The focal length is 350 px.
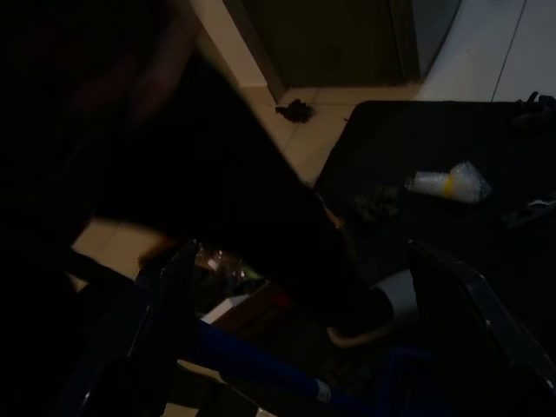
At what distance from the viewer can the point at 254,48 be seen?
3.664 ft

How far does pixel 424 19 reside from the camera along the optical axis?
88.5 cm

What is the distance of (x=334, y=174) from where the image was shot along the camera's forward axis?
37.18 inches

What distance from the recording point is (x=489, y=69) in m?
0.931

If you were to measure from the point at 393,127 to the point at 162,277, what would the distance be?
962mm

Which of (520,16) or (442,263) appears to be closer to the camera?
(442,263)

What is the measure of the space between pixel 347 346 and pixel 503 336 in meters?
0.664

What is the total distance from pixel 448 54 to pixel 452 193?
1.769 feet

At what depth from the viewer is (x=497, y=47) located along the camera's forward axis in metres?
0.961

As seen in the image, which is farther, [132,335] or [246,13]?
[246,13]

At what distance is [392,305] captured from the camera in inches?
24.81

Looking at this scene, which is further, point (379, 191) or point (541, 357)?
point (379, 191)

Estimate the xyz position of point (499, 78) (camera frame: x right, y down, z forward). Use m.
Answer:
(0.570, -0.347, 0.901)

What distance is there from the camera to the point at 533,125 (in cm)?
75.1

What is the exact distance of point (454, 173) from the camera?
726 mm

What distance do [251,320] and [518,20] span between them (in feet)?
3.610

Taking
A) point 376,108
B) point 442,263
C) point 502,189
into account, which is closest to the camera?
point 442,263

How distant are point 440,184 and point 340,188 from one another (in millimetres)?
252

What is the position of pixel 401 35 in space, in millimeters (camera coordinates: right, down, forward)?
(307, -448, 877)

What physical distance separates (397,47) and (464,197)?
0.458m

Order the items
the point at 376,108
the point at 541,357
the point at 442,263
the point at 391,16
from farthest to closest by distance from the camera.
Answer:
the point at 376,108
the point at 391,16
the point at 442,263
the point at 541,357

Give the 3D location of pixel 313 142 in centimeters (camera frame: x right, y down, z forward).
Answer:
(9.8, -21.0, 106.0)

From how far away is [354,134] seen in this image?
997mm
